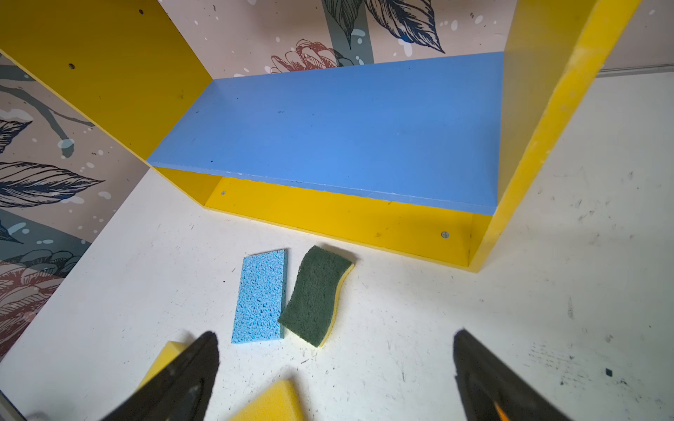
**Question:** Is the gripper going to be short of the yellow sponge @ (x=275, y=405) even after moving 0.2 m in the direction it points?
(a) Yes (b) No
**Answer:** (b) No

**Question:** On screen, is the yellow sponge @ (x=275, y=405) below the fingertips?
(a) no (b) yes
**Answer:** (b) yes

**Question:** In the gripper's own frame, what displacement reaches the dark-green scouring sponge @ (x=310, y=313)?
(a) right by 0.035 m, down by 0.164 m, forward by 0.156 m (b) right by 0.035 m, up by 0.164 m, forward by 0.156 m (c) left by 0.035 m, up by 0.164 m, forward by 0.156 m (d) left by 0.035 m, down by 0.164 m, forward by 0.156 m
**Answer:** (d) left by 0.035 m, down by 0.164 m, forward by 0.156 m

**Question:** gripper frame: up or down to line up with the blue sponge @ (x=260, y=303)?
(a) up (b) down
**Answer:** (b) down

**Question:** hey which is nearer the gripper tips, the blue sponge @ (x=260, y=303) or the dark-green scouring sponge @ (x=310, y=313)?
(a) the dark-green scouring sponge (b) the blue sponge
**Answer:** (a) the dark-green scouring sponge

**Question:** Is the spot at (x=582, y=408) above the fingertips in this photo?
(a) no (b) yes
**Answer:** (a) no

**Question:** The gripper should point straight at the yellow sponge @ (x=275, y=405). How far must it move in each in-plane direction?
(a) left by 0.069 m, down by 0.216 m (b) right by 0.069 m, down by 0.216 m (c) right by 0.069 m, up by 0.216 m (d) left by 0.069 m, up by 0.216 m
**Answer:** (a) left by 0.069 m, down by 0.216 m

